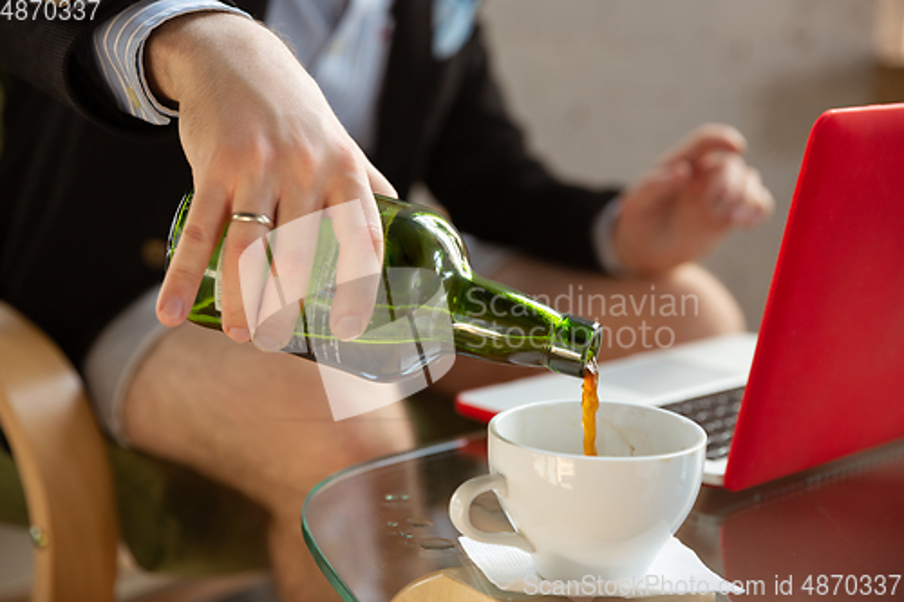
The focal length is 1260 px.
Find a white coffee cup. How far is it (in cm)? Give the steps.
Position in the image: (588, 487)
Endpoints: (451, 503), (702, 474)
Span in the image = sqrt((702 - 451)^2 + (503 - 474)^2) = 253 px
Actual span: about 11.7 cm
Depth = focal length * actual span / span in the image = 1260 * 11.7 / 253 = 58.3 cm
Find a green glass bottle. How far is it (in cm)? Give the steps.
Position in the image: (420, 306)
Endpoints: (167, 255), (597, 338)
Span in the image = sqrt((597 - 167)^2 + (338 - 255)^2) = 438 px
Actual span: about 23.0 cm
Depth = focal length * actual span / span in the image = 1260 * 23.0 / 438 = 66.2 cm
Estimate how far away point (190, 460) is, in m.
0.963
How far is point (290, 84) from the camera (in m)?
0.617
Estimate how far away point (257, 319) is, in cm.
58.4
